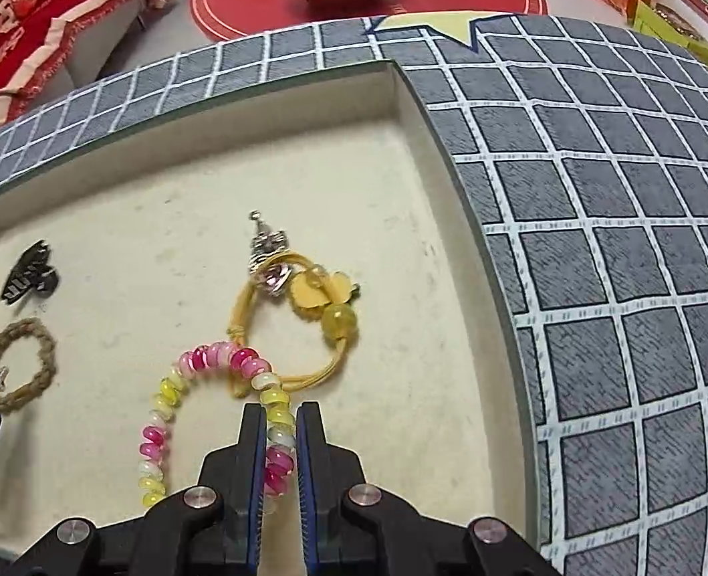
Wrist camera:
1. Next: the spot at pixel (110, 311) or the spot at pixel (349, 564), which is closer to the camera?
spot at pixel (349, 564)
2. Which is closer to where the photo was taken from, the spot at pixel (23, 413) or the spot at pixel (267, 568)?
spot at pixel (267, 568)
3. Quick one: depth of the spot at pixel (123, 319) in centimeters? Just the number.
16.4
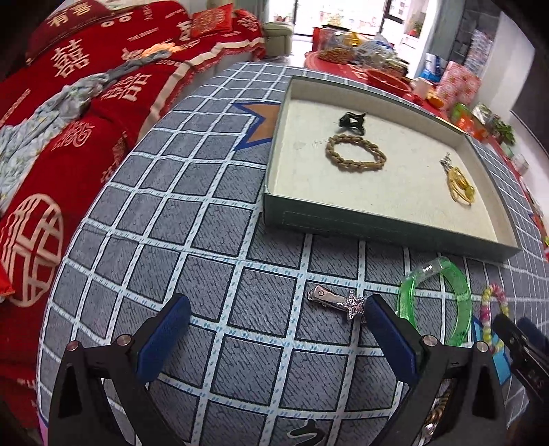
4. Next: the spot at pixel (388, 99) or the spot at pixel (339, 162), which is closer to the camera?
spot at pixel (339, 162)
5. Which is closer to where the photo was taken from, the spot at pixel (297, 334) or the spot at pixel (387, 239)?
spot at pixel (297, 334)
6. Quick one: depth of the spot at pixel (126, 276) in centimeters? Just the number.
12.0
